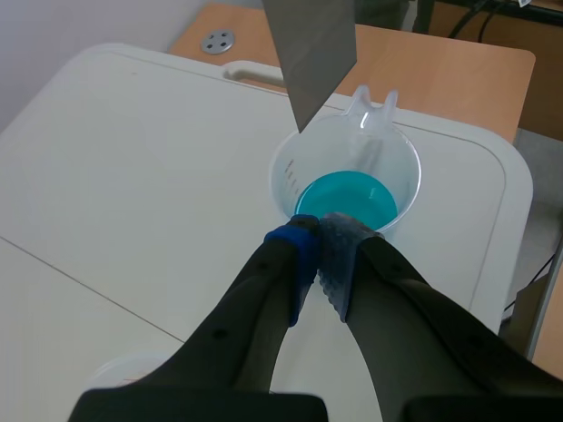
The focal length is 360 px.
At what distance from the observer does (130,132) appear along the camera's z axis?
1.289ft

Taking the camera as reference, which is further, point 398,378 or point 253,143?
point 253,143

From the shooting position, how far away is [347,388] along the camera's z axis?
24.1cm

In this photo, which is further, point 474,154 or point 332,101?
point 332,101

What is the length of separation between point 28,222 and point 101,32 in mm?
427

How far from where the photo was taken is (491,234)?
0.888ft

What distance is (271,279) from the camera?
7.8 cm

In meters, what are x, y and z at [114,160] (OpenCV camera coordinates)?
(-0.176, -0.054, 0.379)

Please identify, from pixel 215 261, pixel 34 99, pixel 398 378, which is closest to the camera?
pixel 398 378

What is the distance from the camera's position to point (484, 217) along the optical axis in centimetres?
27.7

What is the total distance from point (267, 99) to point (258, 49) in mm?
387

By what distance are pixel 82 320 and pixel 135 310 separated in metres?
0.049

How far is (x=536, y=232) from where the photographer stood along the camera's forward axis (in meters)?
0.842

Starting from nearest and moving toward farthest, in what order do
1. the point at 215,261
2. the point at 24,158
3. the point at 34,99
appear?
the point at 215,261 < the point at 24,158 < the point at 34,99

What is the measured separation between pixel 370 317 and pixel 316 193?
209 mm

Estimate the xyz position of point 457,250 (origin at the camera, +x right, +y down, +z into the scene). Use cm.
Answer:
(13.4, 3.1, 26.9)

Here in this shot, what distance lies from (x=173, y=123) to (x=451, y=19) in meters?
0.742

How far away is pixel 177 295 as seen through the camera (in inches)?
11.68

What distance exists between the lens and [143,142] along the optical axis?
384 mm

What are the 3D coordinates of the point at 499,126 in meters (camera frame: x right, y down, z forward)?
(0.337, -0.131, 0.545)

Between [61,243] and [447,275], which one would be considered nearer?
[447,275]

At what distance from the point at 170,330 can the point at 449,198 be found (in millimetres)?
251

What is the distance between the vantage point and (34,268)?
33.5 cm
